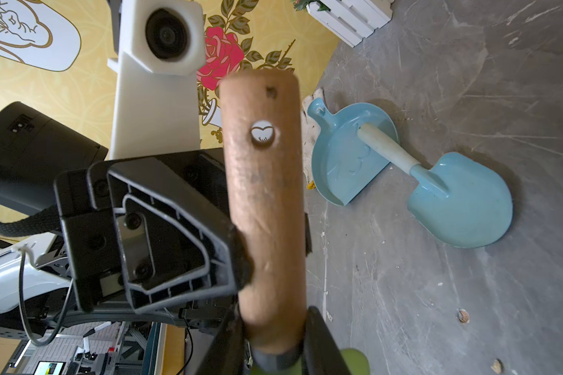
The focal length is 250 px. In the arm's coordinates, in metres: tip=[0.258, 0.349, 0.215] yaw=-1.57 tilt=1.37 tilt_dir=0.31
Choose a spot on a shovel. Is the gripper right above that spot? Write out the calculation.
Shovel: pixel (459, 201)
Where the gripper would land: (270, 319)
Error right in the picture ≈ 0.024 m
Error up in the picture ≈ 0.124 m
Picture right, in the arm's axes = (cos(yaw), sin(yaw)) = (cos(-1.57), sin(-1.57)) = (0.001, -1.000)
Picture up, in the arm's axes = (-sin(yaw), cos(yaw)) = (1.000, 0.001)
Move = error right * picture right + error up * picture up = 0.024 * (0.001, -1.000) + 0.124 * (1.000, 0.001) = (0.124, -0.024) m
New position = tip + move = (0.258, 0.349) + (0.124, -0.024) = (0.382, 0.325) m
Distance to move = sqrt(0.124^2 + (-0.024)^2) = 0.126 m
Lined up (within 0.02 m)? 0.126 >= 0.02, so no
